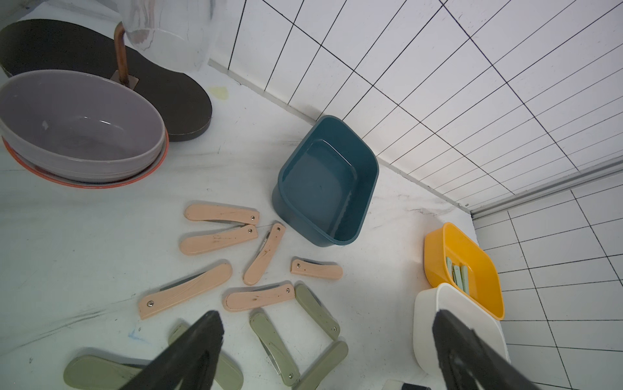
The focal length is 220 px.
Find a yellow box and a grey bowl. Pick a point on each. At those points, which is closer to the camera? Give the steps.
Yellow box: at (485, 282), depth ≈ 59.5 cm
Grey bowl: at (76, 122), depth ≈ 23.4 cm
Depths: 23.4 < 59.5
Closer to the camera: grey bowl
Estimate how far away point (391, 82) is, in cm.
45.9
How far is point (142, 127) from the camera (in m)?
0.257
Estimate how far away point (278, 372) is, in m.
0.283
